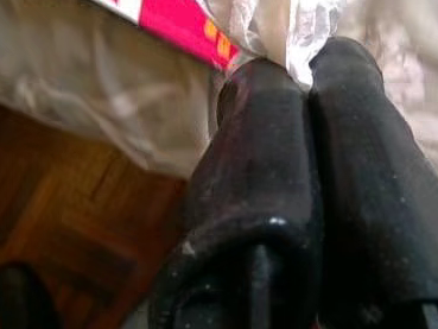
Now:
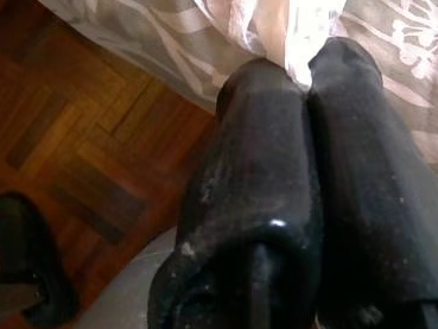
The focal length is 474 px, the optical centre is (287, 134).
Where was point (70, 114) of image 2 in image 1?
[48, 184]
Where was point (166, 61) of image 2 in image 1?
[110, 140]
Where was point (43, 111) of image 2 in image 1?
[21, 184]
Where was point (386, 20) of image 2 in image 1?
hidden
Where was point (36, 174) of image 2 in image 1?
[22, 247]
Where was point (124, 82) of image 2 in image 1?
[97, 145]
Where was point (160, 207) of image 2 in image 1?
[149, 263]
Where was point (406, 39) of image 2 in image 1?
hidden
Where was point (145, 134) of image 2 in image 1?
[124, 193]
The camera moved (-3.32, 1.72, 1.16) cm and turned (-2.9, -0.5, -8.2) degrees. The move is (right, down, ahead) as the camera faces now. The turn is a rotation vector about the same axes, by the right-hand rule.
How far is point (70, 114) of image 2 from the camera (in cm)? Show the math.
In image 1: (48, 184)
Lens distortion: small
Corrected for the turn = (48, 184) rotated by (2.9, 0.5, 8.2) degrees = (51, 126)
Shift in x = 51 - 70 = -19 px
Pixels from centre = 51 - 287 = -236 px
Depth = (focal length * move right - pixels from centre * move ahead) / shift = (474 * (-3.32) - (-236) * 1.16) / (-19) = (-1573.68 - (-273.76)) / (-19) = -1299.92 / (-19) = 68.4 cm
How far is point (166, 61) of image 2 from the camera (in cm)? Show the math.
In image 1: (110, 140)
Lens distortion: small
Corrected for the turn = (110, 140) rotated by (2.9, 0.5, 8.2) degrees = (117, 91)
Shift in x = 117 - 166 = -49 px
Pixels from centre = 117 - 287 = -170 px
Depth = (focal length * move right - pixels from centre * move ahead) / shift = (474 * (-3.32) - (-170) * 1.16) / (-49) = (-1573.68 - (-197.2)) / (-49) = -1376.48 / (-49) = 28.1 cm
